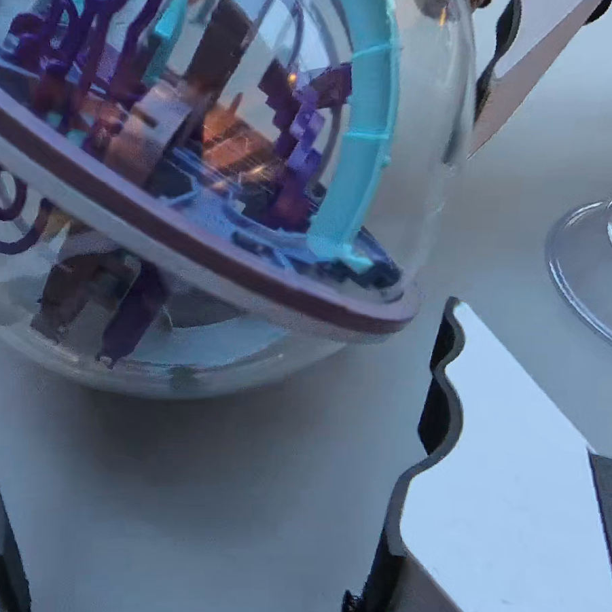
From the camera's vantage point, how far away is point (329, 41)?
0.107 m

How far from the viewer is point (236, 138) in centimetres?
9.8

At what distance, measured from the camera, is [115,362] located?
10.9 centimetres

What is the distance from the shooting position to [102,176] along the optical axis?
0.078 metres

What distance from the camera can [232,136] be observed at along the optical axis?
9.7cm

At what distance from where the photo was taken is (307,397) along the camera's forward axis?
0.657ft

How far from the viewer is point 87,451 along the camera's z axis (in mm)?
171

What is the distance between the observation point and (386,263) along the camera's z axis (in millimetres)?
117

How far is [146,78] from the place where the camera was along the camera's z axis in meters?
0.092
